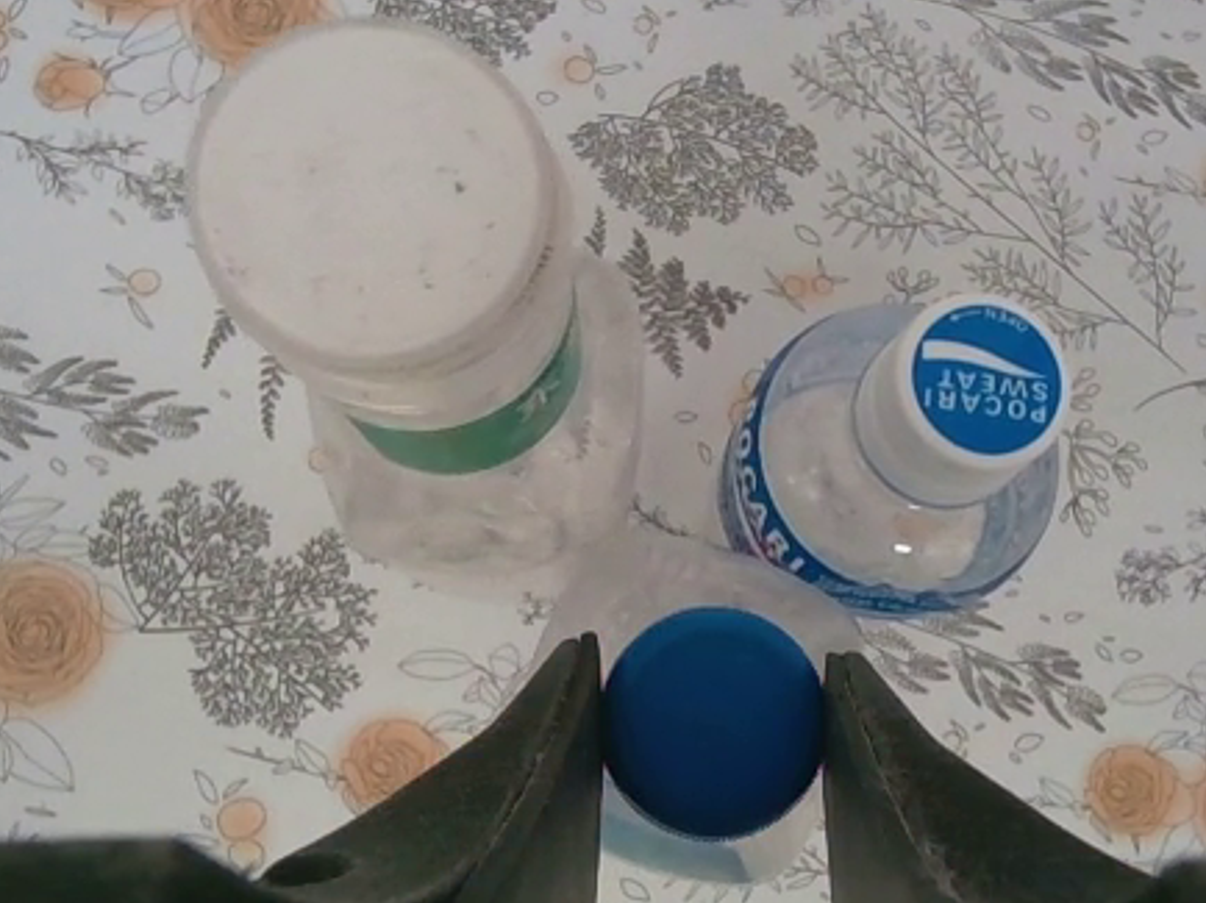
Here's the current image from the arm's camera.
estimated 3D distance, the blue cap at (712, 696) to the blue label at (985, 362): 7.3 cm.
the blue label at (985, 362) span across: 2.3 cm.
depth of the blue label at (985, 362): 17.1 cm.
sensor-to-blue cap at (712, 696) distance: 13.3 cm.
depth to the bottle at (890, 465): 18.2 cm.
